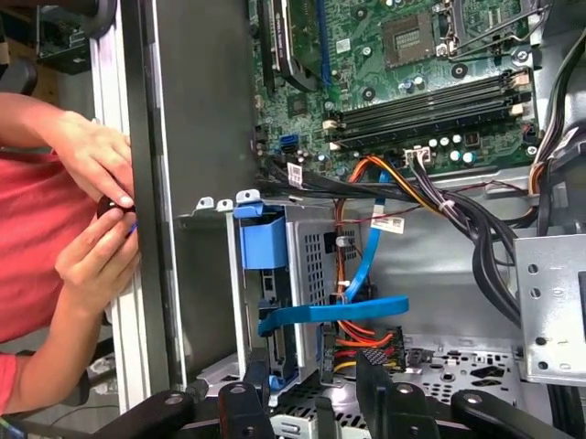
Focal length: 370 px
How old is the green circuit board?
The photo can't tell me its age.
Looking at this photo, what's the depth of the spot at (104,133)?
From the viewpoint of this photo, the spot at (104,133) is 46.7 cm away.
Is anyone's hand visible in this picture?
Yes, two hands at the left.
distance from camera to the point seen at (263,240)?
The camera is separated from the point seen at (263,240) by 21.7 cm.
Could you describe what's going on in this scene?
The view looks down into an open metal computer case with a green circuit board, bundles of cables and a bright blue flat cable. On the left, a person in a red top is holding something small in both hands. Dark gripper parts reach in from the bottom edge.
